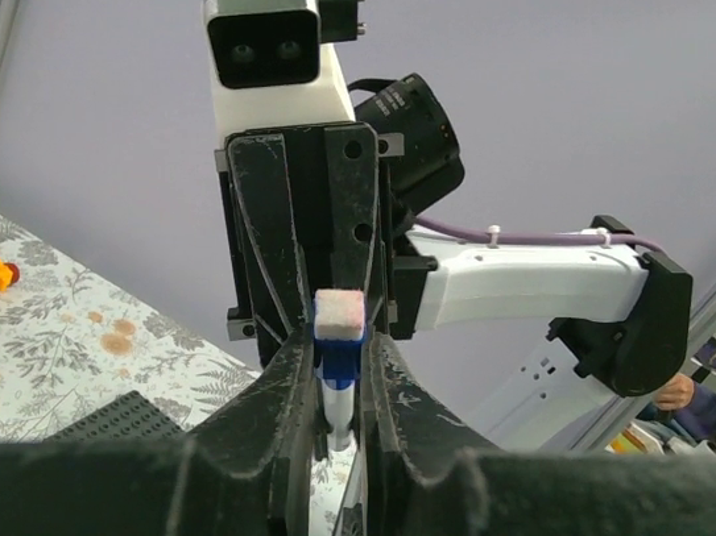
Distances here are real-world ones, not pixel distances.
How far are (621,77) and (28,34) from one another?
79.1 centimetres

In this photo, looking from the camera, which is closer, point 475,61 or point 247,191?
point 247,191

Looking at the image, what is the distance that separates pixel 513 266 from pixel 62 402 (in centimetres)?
49.3

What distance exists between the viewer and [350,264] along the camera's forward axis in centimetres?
21.5

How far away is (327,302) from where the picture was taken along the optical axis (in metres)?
0.13

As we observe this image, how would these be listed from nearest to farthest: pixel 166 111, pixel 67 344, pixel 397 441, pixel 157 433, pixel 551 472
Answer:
pixel 551 472
pixel 397 441
pixel 157 433
pixel 67 344
pixel 166 111

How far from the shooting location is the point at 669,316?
422mm

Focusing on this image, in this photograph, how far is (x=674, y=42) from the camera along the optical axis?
679mm

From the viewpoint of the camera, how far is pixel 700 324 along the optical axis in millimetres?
759

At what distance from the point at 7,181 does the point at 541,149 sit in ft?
2.56

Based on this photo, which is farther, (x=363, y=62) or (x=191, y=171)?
(x=191, y=171)

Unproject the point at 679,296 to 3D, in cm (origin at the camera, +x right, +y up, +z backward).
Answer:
(23.6, -2.1, -41.5)

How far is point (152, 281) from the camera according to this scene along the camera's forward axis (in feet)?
2.85

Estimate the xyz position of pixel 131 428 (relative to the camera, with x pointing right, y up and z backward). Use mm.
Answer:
(-245, -174, -605)

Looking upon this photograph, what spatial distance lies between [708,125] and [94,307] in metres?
0.82

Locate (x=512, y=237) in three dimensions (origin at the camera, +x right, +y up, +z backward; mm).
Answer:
(110, 22, -408)

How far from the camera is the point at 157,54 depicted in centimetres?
76.4

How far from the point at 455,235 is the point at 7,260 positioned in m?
0.63

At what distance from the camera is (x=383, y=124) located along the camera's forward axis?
311 mm

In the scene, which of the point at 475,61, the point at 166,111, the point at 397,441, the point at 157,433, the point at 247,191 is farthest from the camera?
the point at 166,111

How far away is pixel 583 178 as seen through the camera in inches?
29.17

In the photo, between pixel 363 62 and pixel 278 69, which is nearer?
pixel 278 69

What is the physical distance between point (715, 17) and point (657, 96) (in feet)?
0.34
